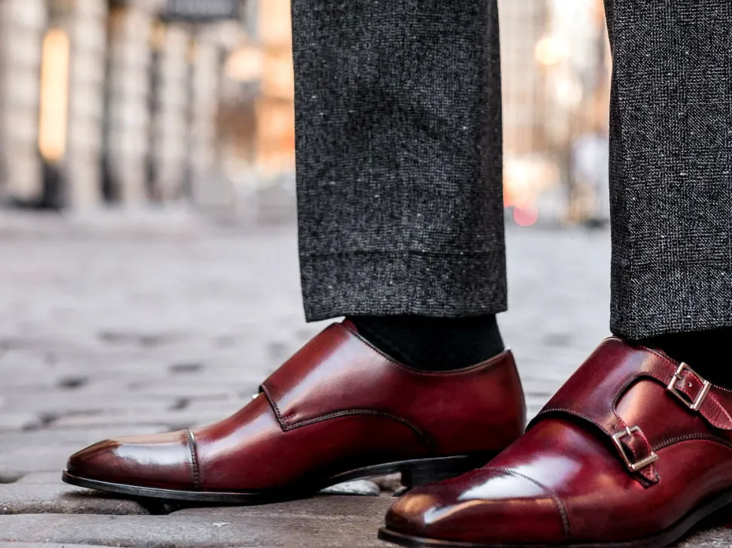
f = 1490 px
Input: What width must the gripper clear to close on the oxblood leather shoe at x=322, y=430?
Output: 90 millimeters
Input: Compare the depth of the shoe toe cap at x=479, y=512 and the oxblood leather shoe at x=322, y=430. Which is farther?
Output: the oxblood leather shoe
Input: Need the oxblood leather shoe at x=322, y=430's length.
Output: 293 millimeters
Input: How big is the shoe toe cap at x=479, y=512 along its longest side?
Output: 92 millimeters
